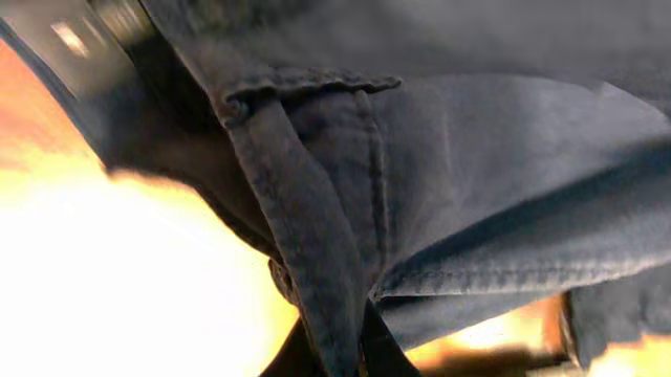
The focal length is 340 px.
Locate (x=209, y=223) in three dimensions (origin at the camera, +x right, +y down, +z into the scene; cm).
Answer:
(-7.5, 2.0, 19.7)

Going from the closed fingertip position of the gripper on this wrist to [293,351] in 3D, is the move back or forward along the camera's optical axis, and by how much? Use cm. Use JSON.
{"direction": "back", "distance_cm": 3.2}

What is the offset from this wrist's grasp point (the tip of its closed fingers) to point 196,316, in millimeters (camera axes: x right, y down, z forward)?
(-84, 43, 107)

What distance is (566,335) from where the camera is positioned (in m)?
0.42

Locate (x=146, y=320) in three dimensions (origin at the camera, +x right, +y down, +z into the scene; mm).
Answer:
(-108, 74, 189)

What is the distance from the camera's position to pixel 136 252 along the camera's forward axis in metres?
0.18

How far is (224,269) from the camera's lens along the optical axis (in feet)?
0.68

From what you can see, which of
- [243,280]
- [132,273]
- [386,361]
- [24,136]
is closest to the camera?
[386,361]

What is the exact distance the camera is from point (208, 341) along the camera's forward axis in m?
0.21

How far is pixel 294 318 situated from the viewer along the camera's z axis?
0.23m

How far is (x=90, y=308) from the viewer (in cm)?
17.5

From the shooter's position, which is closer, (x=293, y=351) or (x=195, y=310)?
(x=293, y=351)

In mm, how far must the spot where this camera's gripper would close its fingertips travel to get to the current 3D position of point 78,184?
149

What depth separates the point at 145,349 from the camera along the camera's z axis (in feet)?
0.63

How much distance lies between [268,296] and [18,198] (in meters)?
0.14

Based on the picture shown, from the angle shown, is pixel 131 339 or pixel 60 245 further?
pixel 131 339

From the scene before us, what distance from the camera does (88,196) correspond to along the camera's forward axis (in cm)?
16.8

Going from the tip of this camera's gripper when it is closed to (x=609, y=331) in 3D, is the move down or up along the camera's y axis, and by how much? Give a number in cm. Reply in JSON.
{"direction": "down", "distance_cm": 14.8}

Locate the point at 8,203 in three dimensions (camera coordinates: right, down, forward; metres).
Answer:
(-0.150, 0.007, 0.153)

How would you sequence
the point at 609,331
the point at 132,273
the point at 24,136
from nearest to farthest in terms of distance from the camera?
the point at 24,136 → the point at 132,273 → the point at 609,331

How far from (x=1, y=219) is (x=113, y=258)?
4.8 centimetres

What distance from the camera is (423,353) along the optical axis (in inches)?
12.07

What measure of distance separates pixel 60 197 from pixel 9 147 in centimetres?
2.9

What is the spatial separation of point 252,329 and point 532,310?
13.01 inches
